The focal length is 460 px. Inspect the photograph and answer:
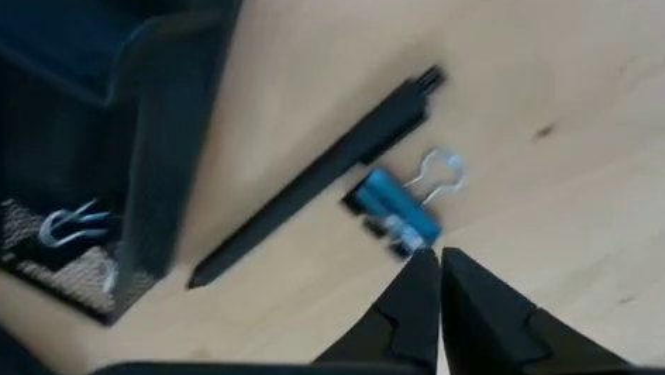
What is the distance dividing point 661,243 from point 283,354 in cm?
16.6

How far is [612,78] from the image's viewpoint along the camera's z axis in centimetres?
12.4

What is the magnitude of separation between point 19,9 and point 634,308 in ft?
0.704

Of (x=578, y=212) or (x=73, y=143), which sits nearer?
(x=578, y=212)

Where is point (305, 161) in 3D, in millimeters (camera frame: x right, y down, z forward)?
(-10, -10, 172)

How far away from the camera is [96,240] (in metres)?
0.198

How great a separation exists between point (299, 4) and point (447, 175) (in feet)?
0.244

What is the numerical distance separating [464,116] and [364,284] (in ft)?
0.267

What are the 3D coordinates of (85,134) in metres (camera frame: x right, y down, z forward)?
(-0.096, -0.021, 0.189)

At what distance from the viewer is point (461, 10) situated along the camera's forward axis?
0.432ft

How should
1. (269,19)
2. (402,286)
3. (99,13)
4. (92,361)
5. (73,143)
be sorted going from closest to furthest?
1. (402,286)
2. (99,13)
3. (269,19)
4. (73,143)
5. (92,361)

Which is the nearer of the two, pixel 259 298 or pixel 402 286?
pixel 402 286

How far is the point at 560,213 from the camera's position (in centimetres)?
14.7

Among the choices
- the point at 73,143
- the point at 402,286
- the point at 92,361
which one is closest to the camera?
the point at 402,286

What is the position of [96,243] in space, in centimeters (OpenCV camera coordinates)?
(-9.6, 2.3, 19.8)

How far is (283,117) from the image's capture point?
16.7 centimetres

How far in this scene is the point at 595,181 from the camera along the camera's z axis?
13.8cm

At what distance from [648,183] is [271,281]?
0.150 meters

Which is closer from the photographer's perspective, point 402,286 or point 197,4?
point 402,286

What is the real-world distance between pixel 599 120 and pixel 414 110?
0.186 feet

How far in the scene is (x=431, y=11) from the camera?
13.5 cm

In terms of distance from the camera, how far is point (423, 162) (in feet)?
0.513

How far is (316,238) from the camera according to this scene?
0.609ft
